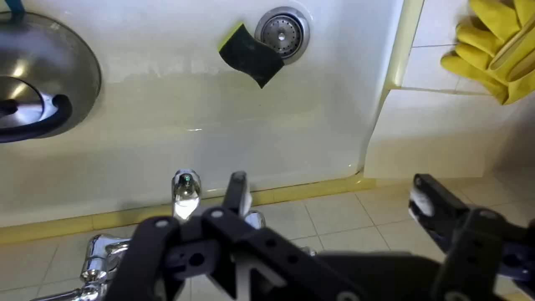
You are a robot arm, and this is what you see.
Query: I need to know whether the sponge is narrow enough for fingers that open to 10 cm. Is it?
(A) No (B) Yes
Result: B
Query: Considering the location of the sponge located at [248, 54], what displacement along the camera's left/right, up/down and forward/back would the metal drain located at [283, 32] need to reach it?
(A) right 7 cm, down 5 cm, back 2 cm (B) left 7 cm, up 5 cm, back 2 cm (C) right 7 cm, up 5 cm, back 2 cm (D) left 7 cm, down 5 cm, back 2 cm
Result: D
